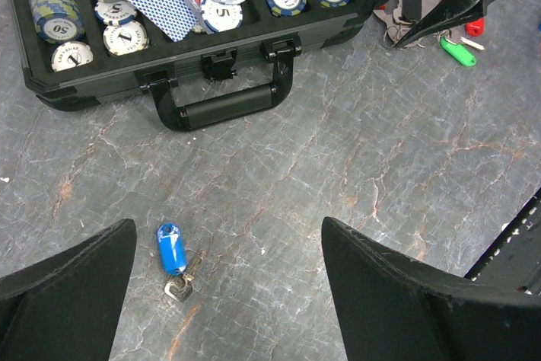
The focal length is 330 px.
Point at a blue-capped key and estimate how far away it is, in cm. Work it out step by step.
Location: (168, 234)
Endpoints: (166, 223), (176, 275)
Span in the image = √((176 - 166)² + (275 - 223)²) = 53 px
Real span ≈ 4.9 cm
Distance from the camera = focal length · real span / span in the image = 330 · 4.9 / 53 = 30.5 cm
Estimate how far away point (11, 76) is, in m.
0.331
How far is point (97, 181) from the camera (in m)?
0.319
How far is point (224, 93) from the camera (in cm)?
34.5
